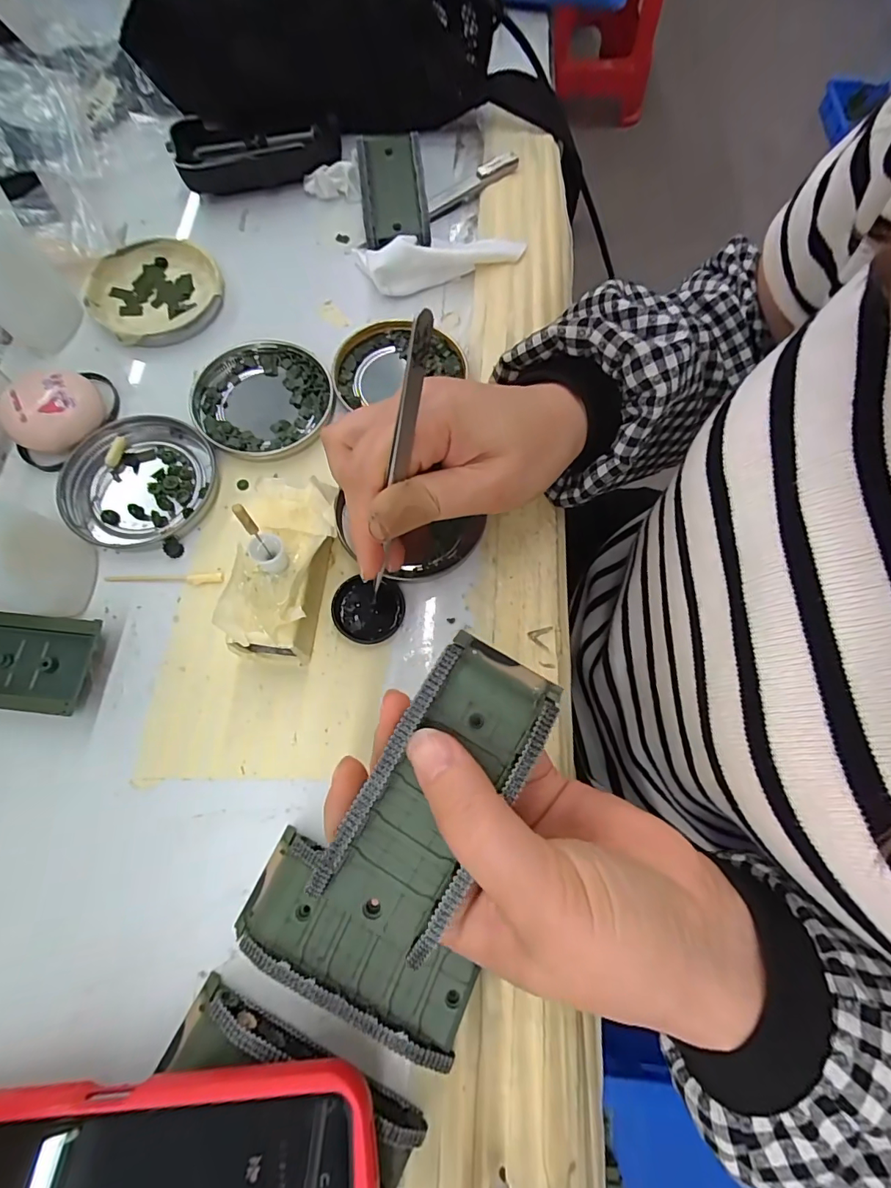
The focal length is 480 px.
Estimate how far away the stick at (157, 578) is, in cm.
24.7
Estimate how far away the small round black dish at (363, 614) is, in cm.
24.4
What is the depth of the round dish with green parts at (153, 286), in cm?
30.4
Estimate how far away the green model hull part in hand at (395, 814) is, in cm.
15.8
